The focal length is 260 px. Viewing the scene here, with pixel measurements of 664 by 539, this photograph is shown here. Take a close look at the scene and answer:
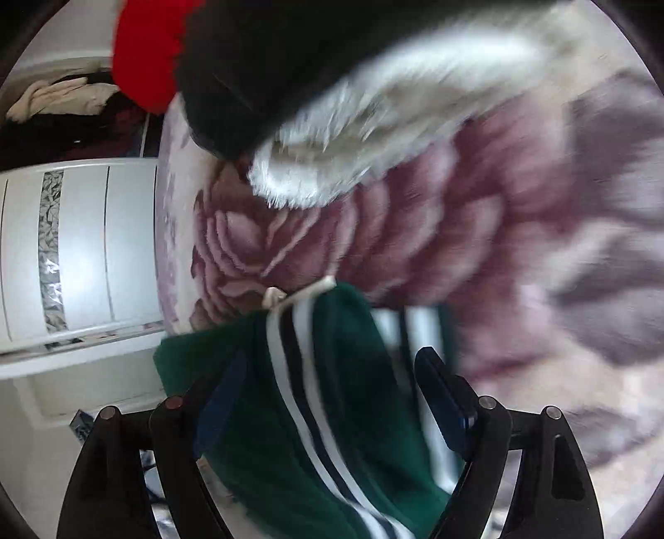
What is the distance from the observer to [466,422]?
65mm

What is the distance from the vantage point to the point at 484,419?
0.065m
